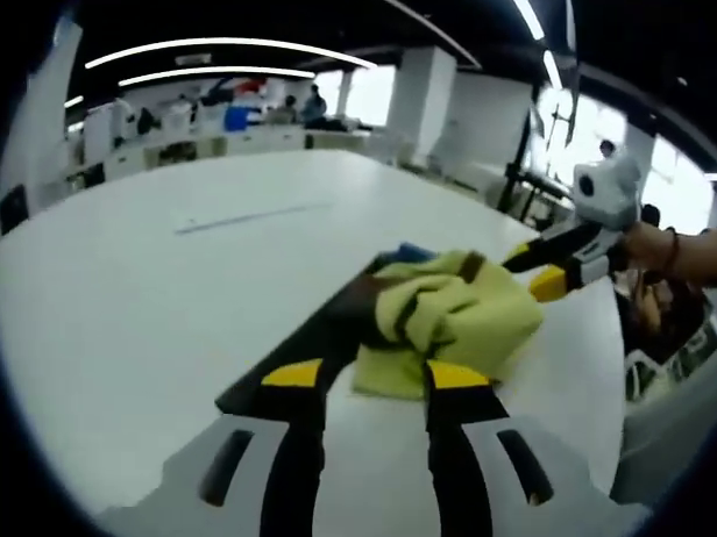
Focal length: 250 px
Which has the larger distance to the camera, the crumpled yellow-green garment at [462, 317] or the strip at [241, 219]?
the strip
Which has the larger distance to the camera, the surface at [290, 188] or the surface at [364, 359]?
the surface at [290, 188]
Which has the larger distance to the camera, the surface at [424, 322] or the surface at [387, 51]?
the surface at [387, 51]
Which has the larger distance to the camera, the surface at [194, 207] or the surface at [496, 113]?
the surface at [496, 113]
